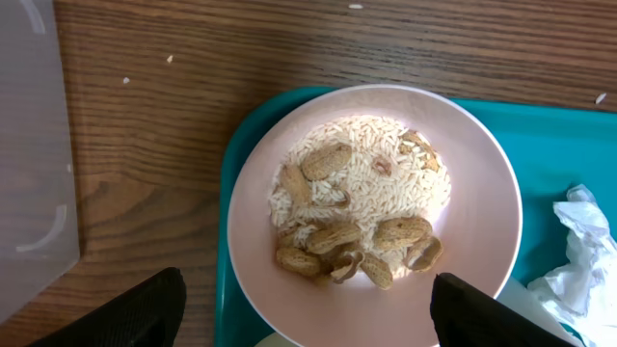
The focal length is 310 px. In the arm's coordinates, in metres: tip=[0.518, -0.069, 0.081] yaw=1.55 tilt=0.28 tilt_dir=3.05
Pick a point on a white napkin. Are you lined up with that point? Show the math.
White napkin: at (575, 290)
Going straight down, the gripper lands at: (305, 216)
Gap right in the picture: about 0.134 m
Gap up in the picture: about -0.032 m
Picture right, in the arm's axes = (cos(yaw), sin(yaw)) = (cos(1.55), sin(1.55)) = (0.021, 1.000)
Picture up, in the arm's axes = (-sin(yaw), cos(yaw)) = (-1.000, 0.021)
Move = gap right * picture right + gap up * picture up = 0.134 * (0.021, 1.000) + (-0.032) * (-1.000, 0.021) = (0.035, 0.133) m
Goal = tip + move = (0.518, -0.069) + (0.035, 0.133) = (0.553, 0.064) m
Length of the move = sqrt(0.035^2 + 0.133^2) = 0.138 m
Lined up (within 0.02 m)? 0.138 >= 0.02, so no
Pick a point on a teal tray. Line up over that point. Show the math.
Teal tray: at (557, 141)
Going straight down, the gripper lands at: (305, 216)
Gap right in the picture: about 0.134 m
Gap up in the picture: about 0.039 m
Picture right, in the arm's axes = (cos(yaw), sin(yaw)) = (cos(1.55), sin(1.55)) = (0.021, 1.000)
Picture up, in the arm's axes = (-sin(yaw), cos(yaw)) = (-1.000, 0.021)
Move = gap right * picture right + gap up * picture up = 0.134 * (0.021, 1.000) + 0.039 * (-1.000, 0.021) = (-0.036, 0.135) m
Goal = tip + move = (0.518, -0.069) + (-0.036, 0.135) = (0.482, 0.066) m
Length of the move = sqrt((-0.036)^2 + 0.135^2) = 0.140 m
Lined up before moving (within 0.02 m)? 0.140 >= 0.02, so no
